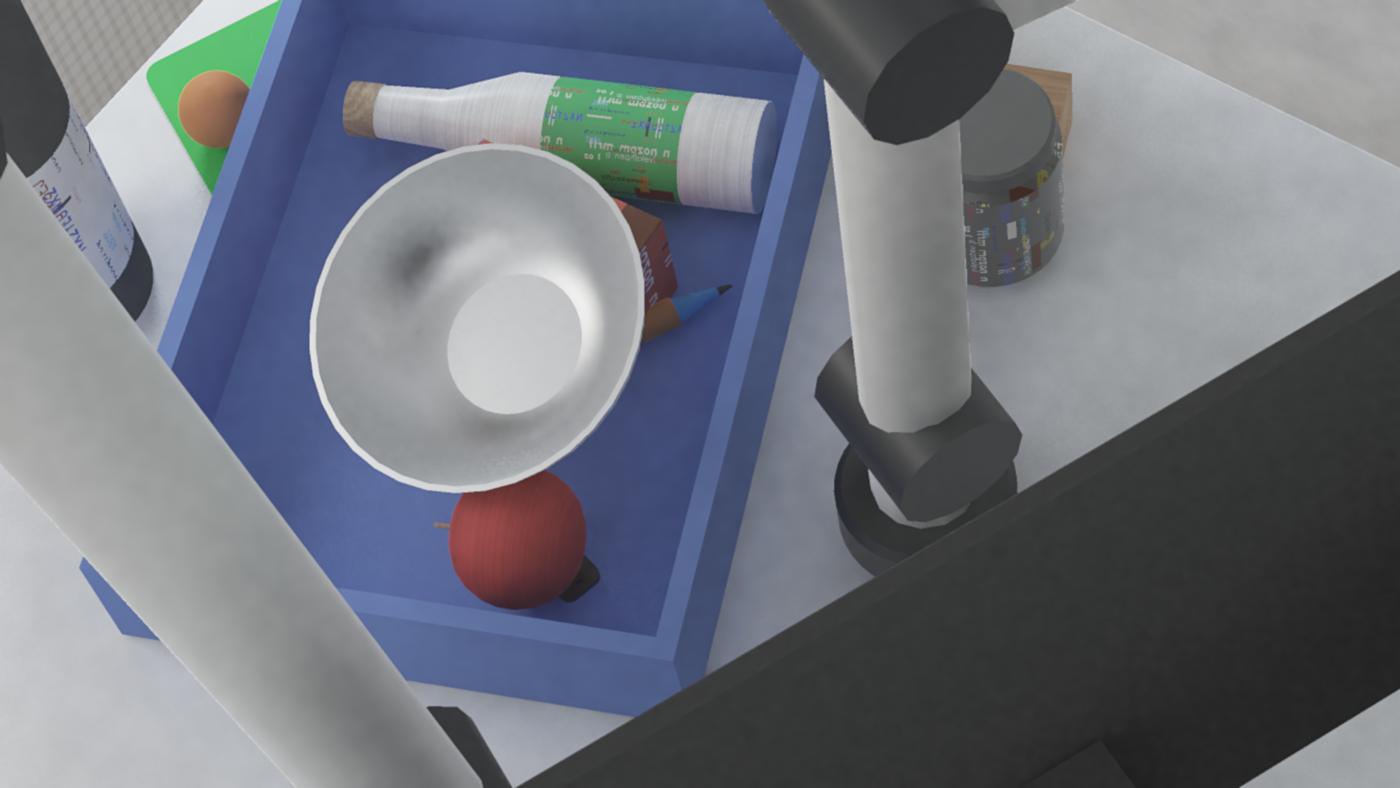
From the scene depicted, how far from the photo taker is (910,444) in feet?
4.581

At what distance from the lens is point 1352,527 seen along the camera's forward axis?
1.125m

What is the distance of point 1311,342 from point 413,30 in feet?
2.726

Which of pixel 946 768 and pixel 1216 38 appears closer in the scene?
pixel 946 768

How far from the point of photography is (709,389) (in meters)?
1.568

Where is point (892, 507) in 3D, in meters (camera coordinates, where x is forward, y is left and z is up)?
(1.472, -0.094, -0.055)

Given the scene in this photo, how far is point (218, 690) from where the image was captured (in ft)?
3.448

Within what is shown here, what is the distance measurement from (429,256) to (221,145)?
200 mm

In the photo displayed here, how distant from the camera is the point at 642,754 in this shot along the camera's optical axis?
0.950 meters

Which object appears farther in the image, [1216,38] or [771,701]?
[1216,38]

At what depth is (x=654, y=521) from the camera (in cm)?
153.2

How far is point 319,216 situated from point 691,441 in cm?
25.7

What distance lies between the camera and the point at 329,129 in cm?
168.1

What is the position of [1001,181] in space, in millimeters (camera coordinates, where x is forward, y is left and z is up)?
(1500, -150, 106)

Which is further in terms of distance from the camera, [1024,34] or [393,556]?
[1024,34]

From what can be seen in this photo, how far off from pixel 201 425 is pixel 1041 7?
429mm

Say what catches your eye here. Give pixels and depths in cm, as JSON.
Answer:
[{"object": "bottle", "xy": [593, 132], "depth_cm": 158.9}, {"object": "ball", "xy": [212, 107], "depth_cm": 165.2}]

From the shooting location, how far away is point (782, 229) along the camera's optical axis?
5.022ft
